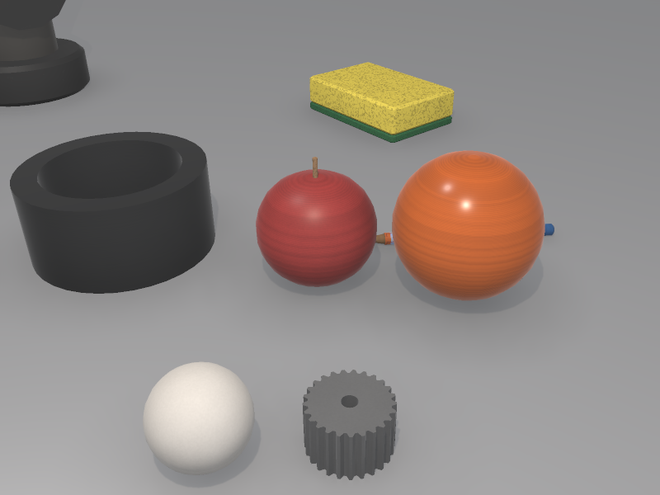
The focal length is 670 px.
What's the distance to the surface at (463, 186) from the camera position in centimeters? 29.7 cm.
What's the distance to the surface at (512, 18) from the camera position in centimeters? 86.2 cm.
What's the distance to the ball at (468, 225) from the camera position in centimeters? 29.3 cm.
